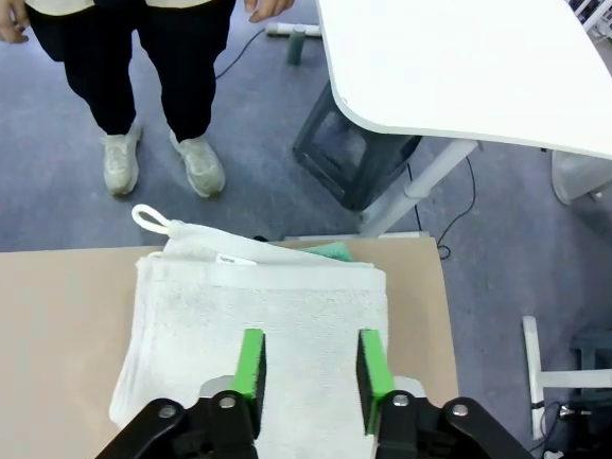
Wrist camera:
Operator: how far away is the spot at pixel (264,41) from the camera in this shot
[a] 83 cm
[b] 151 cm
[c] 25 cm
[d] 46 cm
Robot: b
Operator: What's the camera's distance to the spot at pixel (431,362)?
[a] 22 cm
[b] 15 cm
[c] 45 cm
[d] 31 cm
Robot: d
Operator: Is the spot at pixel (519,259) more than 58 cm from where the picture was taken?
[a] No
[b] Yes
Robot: b
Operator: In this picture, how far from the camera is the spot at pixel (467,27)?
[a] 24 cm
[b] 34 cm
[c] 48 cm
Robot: c
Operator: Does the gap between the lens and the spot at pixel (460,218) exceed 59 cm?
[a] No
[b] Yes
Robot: b
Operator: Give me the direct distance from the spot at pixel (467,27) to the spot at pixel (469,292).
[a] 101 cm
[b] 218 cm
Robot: a
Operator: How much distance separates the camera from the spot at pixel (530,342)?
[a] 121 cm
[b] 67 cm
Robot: a
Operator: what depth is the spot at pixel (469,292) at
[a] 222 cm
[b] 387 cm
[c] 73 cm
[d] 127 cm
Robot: d
